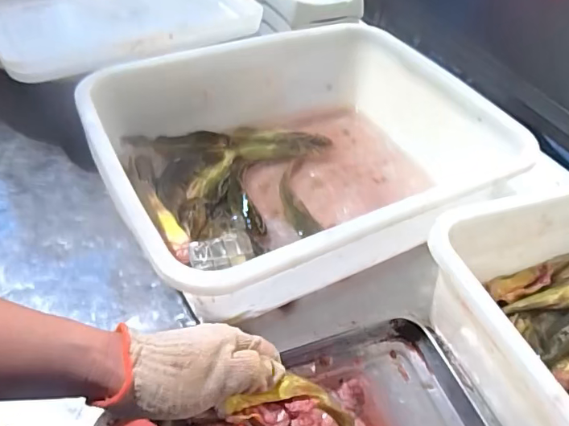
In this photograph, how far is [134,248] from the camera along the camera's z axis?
1.830ft

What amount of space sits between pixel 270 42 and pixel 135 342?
481 millimetres

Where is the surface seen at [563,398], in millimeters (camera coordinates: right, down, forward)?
(194, 129, 338)

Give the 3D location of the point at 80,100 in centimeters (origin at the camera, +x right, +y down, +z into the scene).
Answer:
(-22.6, -12.5, 53.2)

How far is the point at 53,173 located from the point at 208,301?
13.79 inches

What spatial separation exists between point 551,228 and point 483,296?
185 mm

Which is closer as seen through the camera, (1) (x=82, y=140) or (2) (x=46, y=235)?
(2) (x=46, y=235)

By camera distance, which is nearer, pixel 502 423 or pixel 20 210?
pixel 502 423

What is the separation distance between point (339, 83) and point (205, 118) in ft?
0.70

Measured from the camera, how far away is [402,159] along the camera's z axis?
27.25 inches

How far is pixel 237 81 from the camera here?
662mm

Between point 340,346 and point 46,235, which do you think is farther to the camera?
point 46,235

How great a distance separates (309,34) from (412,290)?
0.38 m

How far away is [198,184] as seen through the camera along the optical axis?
2.012 ft

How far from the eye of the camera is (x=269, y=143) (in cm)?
67.9

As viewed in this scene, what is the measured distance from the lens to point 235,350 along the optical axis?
0.32 m

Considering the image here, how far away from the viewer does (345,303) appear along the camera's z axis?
1.731 feet

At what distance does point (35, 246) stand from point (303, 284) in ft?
1.04

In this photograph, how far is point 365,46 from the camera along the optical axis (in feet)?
2.33

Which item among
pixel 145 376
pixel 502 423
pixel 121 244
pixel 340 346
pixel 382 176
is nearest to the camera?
pixel 145 376

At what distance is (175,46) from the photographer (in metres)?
0.62

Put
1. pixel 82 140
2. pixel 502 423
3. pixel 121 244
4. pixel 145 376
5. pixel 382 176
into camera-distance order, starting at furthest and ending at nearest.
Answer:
pixel 82 140 → pixel 382 176 → pixel 121 244 → pixel 502 423 → pixel 145 376

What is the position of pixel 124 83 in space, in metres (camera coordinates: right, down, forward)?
(-0.196, -0.159, 0.587)
